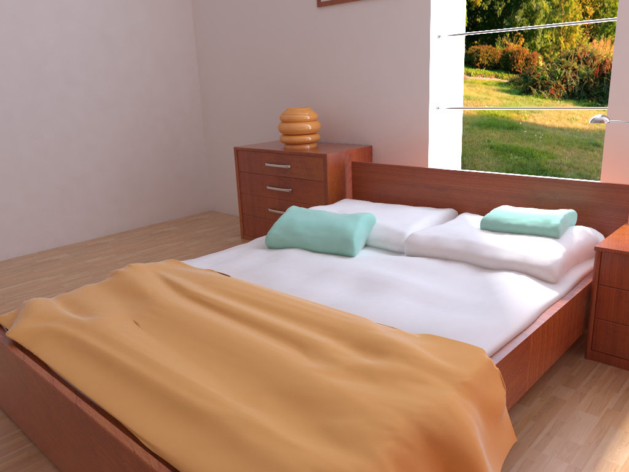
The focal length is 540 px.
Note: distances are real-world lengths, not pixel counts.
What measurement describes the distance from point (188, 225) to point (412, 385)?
3.16 metres

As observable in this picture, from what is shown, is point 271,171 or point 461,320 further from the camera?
point 271,171

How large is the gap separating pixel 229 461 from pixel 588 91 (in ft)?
14.1

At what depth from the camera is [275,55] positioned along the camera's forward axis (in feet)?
12.0

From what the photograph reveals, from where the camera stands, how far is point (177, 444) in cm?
111

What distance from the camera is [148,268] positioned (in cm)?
210

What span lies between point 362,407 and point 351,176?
7.08ft

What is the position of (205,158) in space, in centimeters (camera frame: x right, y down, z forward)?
(-89, -64, 445)

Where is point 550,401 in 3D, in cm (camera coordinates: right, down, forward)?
(75, 52, 173)

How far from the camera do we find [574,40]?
14.0 ft

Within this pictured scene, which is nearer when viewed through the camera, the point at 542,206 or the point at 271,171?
the point at 542,206

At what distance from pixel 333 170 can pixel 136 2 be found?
2.01 m

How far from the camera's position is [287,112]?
3270 mm

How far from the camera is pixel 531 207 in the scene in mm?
2441

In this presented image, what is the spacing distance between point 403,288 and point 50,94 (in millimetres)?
2811

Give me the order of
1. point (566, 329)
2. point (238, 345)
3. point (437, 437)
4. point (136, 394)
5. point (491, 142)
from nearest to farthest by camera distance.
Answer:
point (437, 437)
point (136, 394)
point (238, 345)
point (566, 329)
point (491, 142)

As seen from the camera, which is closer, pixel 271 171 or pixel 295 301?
pixel 295 301

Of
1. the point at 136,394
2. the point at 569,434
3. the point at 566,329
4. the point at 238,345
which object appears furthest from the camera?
the point at 566,329

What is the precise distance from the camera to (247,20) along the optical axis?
12.4 feet

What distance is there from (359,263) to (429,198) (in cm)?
85

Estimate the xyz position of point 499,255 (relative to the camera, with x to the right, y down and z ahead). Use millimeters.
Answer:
(674, 73, 1990)

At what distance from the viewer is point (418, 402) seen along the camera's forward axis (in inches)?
45.5

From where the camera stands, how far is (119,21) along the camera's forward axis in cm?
376
